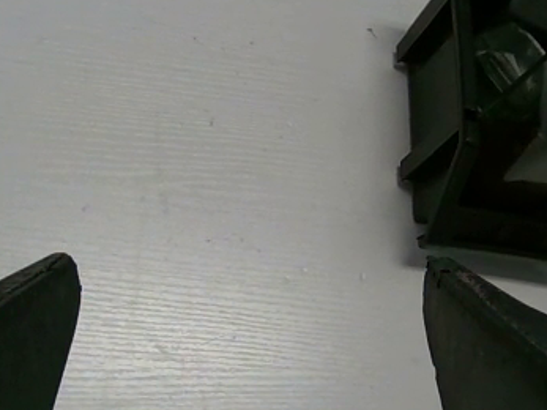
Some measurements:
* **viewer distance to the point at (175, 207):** 34cm
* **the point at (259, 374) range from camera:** 32cm
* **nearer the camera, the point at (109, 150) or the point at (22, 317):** The point at (22, 317)
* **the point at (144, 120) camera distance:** 36cm
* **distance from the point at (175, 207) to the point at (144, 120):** 6cm
